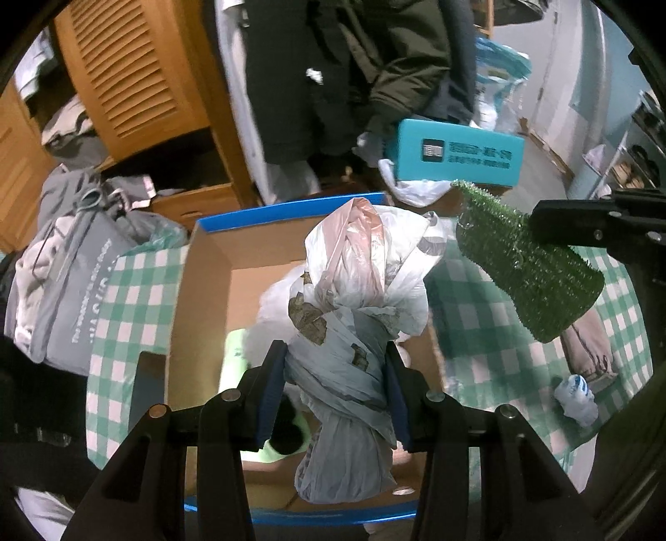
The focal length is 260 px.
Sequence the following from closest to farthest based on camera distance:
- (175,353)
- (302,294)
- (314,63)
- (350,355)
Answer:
(350,355), (302,294), (175,353), (314,63)

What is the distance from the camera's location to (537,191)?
37.01 inches

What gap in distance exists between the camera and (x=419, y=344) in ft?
0.68

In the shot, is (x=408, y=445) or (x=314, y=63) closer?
(x=408, y=445)

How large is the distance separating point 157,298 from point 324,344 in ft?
1.23

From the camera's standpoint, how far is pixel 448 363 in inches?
10.26

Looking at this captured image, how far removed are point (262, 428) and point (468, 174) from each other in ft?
1.98

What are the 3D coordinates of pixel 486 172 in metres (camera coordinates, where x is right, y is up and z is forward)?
(0.360, 0.252, 0.476)

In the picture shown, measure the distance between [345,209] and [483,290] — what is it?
0.28m

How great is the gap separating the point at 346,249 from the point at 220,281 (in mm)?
252

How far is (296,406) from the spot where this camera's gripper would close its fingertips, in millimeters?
159

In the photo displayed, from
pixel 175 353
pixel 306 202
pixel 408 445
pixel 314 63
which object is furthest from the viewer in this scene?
pixel 314 63

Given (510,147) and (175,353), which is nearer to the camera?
(175,353)

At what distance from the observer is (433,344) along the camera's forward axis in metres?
0.18

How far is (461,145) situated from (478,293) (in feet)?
1.11

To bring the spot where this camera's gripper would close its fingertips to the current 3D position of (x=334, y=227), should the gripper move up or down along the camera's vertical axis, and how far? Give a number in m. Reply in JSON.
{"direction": "up", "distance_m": 0.061}

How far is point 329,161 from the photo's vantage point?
78.9 cm

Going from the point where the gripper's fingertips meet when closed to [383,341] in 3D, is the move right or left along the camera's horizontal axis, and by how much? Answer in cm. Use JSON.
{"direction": "right", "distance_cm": 2.2}

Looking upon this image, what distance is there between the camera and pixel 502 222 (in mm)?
116

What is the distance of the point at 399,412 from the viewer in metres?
0.08

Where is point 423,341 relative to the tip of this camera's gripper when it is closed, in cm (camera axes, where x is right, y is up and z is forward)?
(7.7, -1.6, 6.9)

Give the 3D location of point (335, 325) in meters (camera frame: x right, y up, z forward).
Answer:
(0.001, -0.019, 0.104)

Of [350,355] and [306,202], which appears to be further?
[306,202]

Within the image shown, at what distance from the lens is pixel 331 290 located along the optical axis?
117mm

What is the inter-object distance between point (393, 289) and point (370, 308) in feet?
0.04

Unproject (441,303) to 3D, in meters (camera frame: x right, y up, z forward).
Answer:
(0.137, -0.029, 0.298)

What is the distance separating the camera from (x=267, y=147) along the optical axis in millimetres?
488
